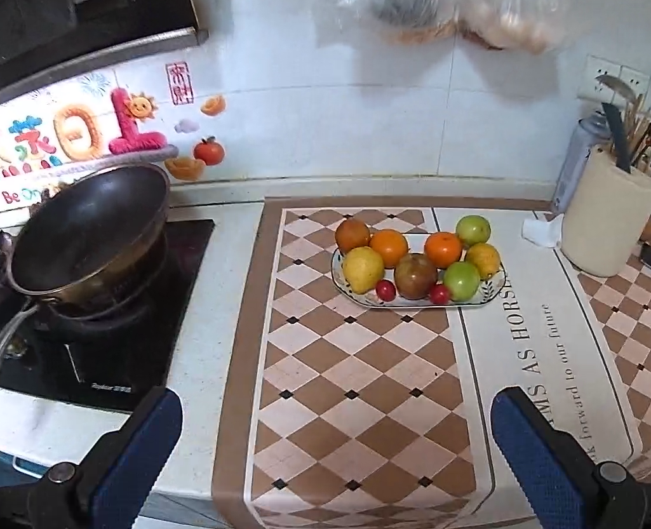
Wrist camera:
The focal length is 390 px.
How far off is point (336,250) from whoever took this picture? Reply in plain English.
Along the camera's viewing axis, point (336,250) is 62.2 cm out.
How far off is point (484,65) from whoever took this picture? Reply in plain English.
Along the camera's viewing axis, point (484,65) is 57.0 cm out.
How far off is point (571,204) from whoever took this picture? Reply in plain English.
Along the camera's viewing axis, point (571,204) is 60.6 cm out.
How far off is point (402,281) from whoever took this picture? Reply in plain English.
Along the camera's viewing axis, point (402,281) is 54.2 cm out.
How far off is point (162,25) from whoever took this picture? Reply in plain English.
Along the camera's viewing axis, point (162,25) is 44.8 cm out.
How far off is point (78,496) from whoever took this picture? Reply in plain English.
Along the camera's viewing axis, point (78,496) is 6.1 cm out.
